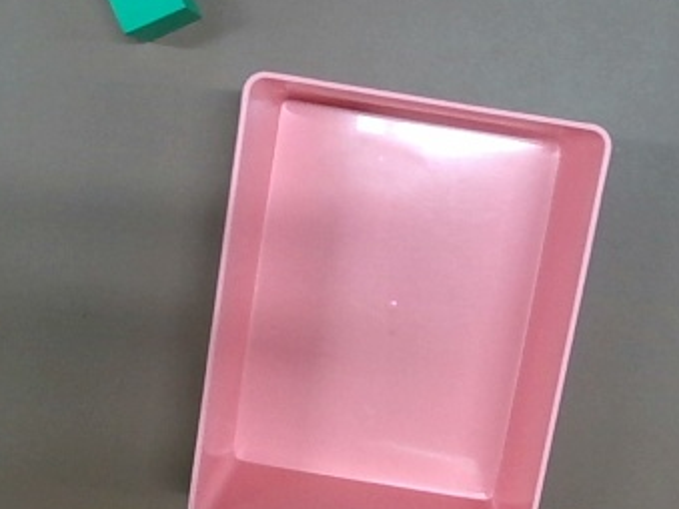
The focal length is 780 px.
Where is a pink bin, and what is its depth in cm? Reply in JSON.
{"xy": [579, 263], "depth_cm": 51.8}
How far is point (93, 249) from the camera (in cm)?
62.5
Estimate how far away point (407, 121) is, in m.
0.599
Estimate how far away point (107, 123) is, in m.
0.612
